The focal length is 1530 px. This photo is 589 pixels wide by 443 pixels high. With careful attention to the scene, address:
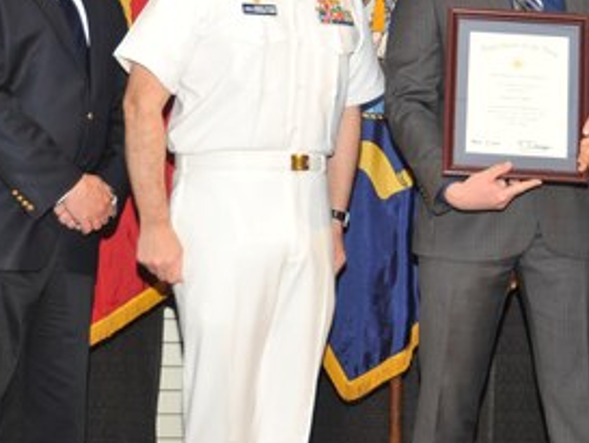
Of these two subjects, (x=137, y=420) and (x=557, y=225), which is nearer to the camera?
(x=557, y=225)

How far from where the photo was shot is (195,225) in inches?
140

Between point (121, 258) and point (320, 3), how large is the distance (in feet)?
3.53

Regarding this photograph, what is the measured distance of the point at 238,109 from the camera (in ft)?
11.7

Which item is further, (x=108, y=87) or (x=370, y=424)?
(x=370, y=424)

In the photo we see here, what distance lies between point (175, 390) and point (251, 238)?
129 centimetres

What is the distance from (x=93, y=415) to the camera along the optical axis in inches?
185

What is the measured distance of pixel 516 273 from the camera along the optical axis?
12.4ft

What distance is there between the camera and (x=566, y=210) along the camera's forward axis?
369 centimetres

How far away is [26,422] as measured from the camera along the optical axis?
13.0 feet

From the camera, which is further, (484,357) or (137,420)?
(137,420)

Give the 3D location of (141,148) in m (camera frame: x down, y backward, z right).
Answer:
(-0.17, -3.59, -0.36)

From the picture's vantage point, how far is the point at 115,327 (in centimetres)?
434

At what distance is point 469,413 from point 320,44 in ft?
3.20

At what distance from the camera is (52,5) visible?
12.3 ft

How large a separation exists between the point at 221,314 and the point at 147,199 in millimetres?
314

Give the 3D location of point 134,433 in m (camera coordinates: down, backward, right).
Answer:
(0.63, -4.70, -0.48)

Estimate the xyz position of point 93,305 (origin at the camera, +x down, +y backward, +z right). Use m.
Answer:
(0.23, -4.31, -0.55)

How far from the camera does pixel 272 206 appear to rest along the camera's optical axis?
357cm

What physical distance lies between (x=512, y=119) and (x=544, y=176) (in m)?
0.15

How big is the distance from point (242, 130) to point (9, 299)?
706 millimetres
